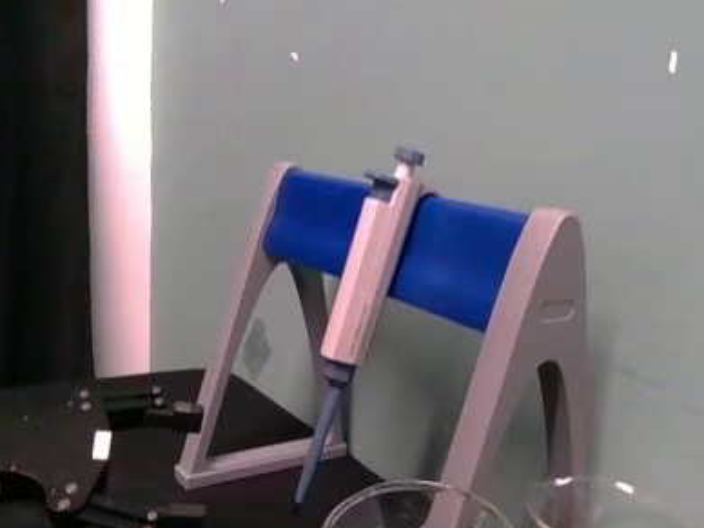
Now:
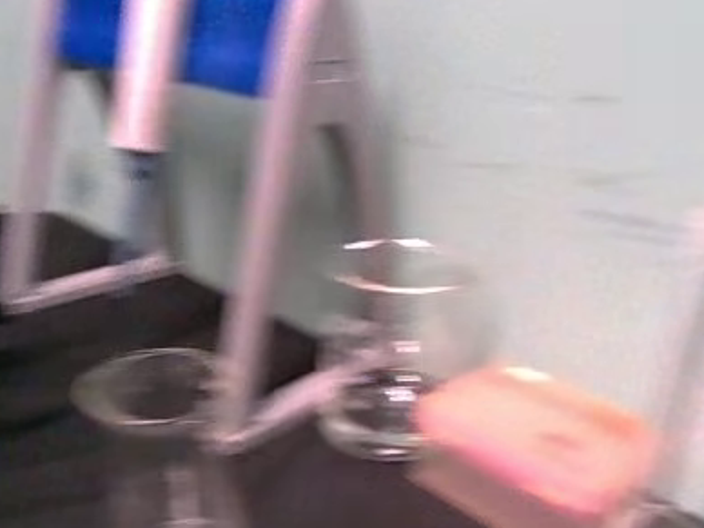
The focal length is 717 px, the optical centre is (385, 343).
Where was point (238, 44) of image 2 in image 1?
[459, 273]
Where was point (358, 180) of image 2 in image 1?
[567, 415]
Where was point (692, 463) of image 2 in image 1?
out of view
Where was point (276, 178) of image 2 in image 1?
[489, 415]
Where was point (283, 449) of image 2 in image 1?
out of view
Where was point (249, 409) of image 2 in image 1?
out of view
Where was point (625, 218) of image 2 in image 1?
out of view
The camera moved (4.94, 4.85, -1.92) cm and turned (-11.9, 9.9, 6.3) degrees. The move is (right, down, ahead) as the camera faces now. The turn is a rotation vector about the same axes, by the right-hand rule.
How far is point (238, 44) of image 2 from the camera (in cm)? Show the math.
In image 1: (459, 273)
Lens distortion: small
Without the rotation = (459, 273) rotated by (11.9, -9.9, -6.3) degrees = (318, 116)
Shift in x = 318 - 238 = 80 px
Pixels from centre = 318 - 385 = -67 px
Depth = (focal length × move right - pixels from centre × move ahead) / shift = (717 × 4.94 - (-67) × (-1.92)) / 80 = (3541.98 - 128.64) / 80 = 3413.34 / 80 = 42.7 cm
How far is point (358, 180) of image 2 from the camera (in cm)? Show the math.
In image 1: (567, 415)
Lens distortion: small
Without the rotation = (567, 415) rotated by (11.9, -9.9, -6.3) degrees = (438, 252)
Shift in x = 438 - 358 = 80 px
Pixels from centre = 438 - 385 = 53 px
Depth = (focal length × move right - pixels from centre × move ahead) / shift = (717 × 4.94 - 53 × (-1.92)) / 80 = (3541.98 - (-101.76)) / 80 = 3643.74 / 80 = 45.5 cm
